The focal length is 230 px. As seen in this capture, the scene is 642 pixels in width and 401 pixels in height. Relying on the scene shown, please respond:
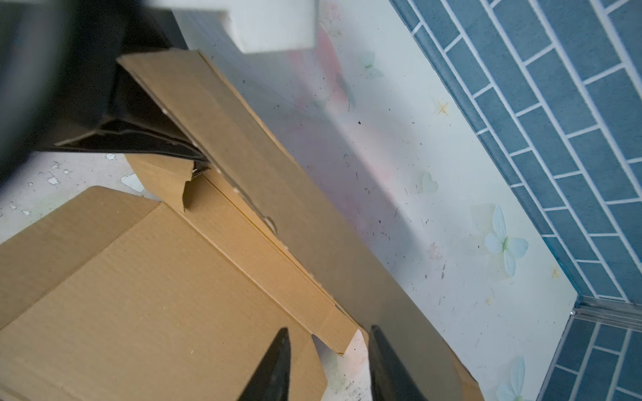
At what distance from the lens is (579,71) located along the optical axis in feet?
1.00

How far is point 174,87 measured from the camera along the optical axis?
0.268 ft

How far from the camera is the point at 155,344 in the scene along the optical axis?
17.9 centimetres

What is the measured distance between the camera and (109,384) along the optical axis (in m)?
0.16

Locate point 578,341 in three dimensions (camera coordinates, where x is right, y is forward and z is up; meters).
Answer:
(0.525, 0.469, -0.255)

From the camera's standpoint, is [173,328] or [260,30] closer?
[260,30]

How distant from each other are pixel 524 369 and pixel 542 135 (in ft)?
1.24

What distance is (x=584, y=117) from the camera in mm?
326

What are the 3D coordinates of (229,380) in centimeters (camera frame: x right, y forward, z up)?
(-8.5, 19.6, -13.8)

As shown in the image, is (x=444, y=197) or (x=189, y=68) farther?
(x=444, y=197)

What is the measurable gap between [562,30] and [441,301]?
0.38 m

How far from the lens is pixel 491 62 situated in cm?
36.7

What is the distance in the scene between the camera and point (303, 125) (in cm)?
30.6

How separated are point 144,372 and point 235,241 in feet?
0.37

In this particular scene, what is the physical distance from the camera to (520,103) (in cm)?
37.0

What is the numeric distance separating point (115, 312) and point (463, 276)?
1.417ft
